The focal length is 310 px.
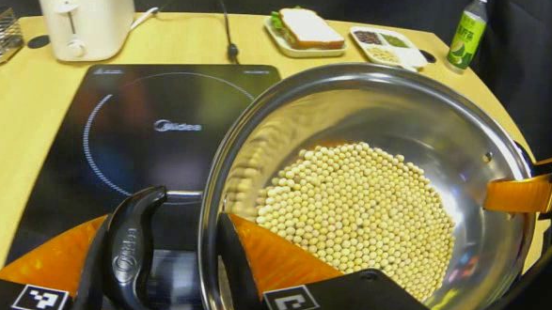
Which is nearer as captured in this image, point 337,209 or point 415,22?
point 337,209

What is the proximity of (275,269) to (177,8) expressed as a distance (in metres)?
0.740

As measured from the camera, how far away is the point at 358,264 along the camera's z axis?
0.202 m

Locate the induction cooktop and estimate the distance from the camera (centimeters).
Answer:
(141, 125), 30.1 centimeters

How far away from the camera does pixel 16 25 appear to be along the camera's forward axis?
36.6 cm

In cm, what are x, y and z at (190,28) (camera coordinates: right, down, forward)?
(-17.1, -30.1, 55.9)

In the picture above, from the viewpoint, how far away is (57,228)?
21.2 cm

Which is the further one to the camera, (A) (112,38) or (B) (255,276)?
(A) (112,38)

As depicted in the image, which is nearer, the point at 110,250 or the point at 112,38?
the point at 110,250

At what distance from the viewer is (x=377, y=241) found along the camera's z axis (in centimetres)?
21.7

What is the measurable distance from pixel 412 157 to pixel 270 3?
629 millimetres

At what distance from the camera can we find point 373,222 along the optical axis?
0.745 ft

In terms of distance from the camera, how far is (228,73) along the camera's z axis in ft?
1.301

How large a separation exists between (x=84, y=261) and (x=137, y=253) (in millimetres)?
24

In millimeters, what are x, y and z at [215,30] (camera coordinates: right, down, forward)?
(-117, -296, 572)

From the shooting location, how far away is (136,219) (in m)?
0.123

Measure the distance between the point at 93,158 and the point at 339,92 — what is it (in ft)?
0.788

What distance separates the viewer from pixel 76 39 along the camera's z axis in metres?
0.365
